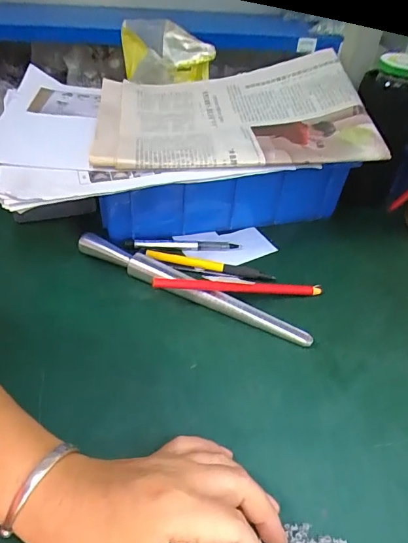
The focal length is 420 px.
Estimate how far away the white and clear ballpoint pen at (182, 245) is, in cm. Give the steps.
Edge pixels: (124, 244), (239, 246)
True size across the line of sight ~ 12.4 cm
Size in pixels = sqrt((239 - 124)**2 + (246 - 244)**2) = 115 px
Depth = focal length * true size / size in pixels = 420 * 12.4 / 115 = 45.3 cm
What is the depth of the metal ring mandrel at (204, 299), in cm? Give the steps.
Edge pixels: (79, 238), (312, 343)
True size across the line of sight ~ 24.3 cm
Size in pixels = sqrt((312 - 79)**2 + (343 - 238)**2) = 256 px
Depth = focal length * true size / size in pixels = 420 * 24.3 / 256 = 39.9 cm
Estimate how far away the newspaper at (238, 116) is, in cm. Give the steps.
Edge pixels: (89, 152), (384, 140)
True size across the line of sight ~ 33.1 cm
Size in pixels = sqrt((384 - 89)**2 + (152 - 140)**2) = 295 px
Depth = focal length * true size / size in pixels = 420 * 33.1 / 295 = 47.1 cm
